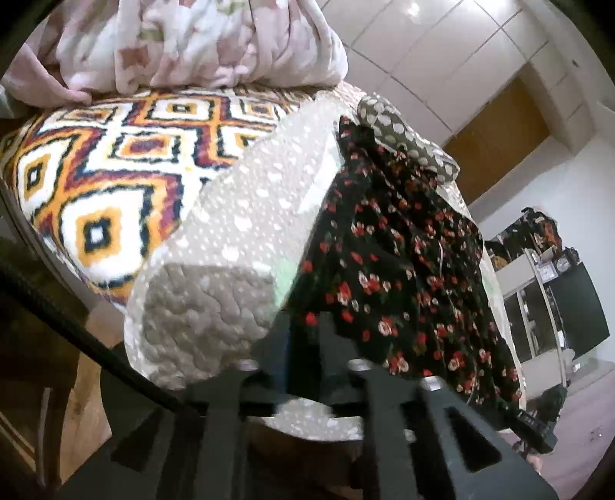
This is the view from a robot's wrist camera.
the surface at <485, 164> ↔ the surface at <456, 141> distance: 59.5 centimeters
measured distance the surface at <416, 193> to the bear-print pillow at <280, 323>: no bear-print pillow visible
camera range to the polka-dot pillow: 58.2 centimeters
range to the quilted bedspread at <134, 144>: 18.5 centimeters
